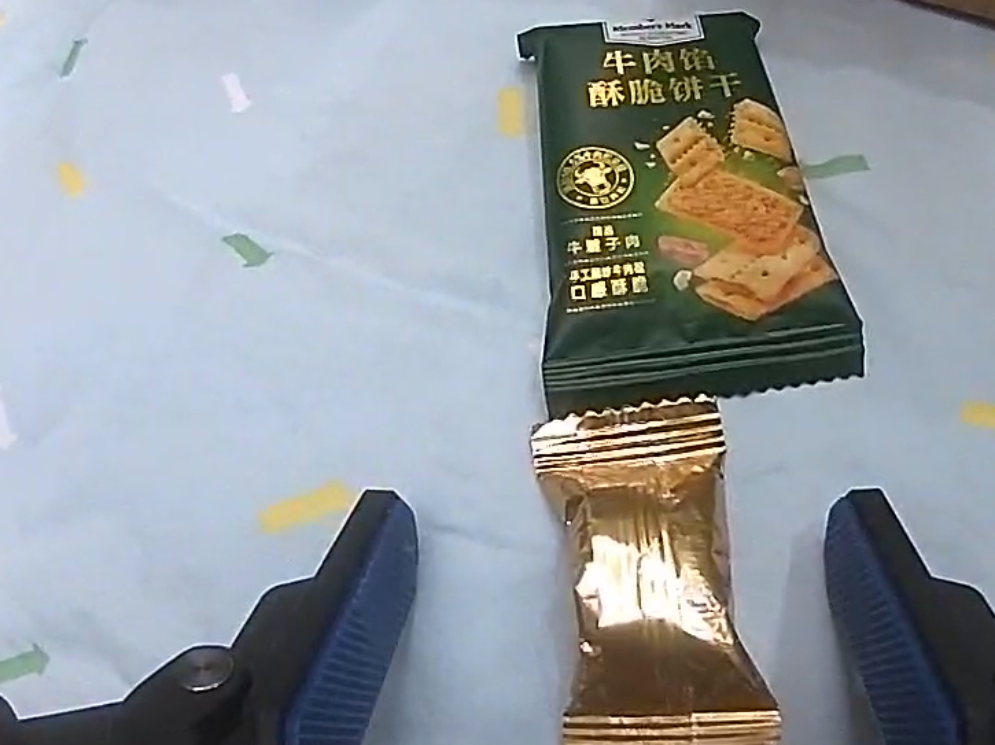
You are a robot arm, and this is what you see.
1. With fingers that open to 2.8 cm, is the green biscuit packet at x=695, y=277 too wide for the gripper to close around it?
Yep
2. Relative to the photo, should the gold-wrapped snack at x=664, y=699 be pushed down or up so it arrives at the green biscuit packet at x=695, y=277?
up
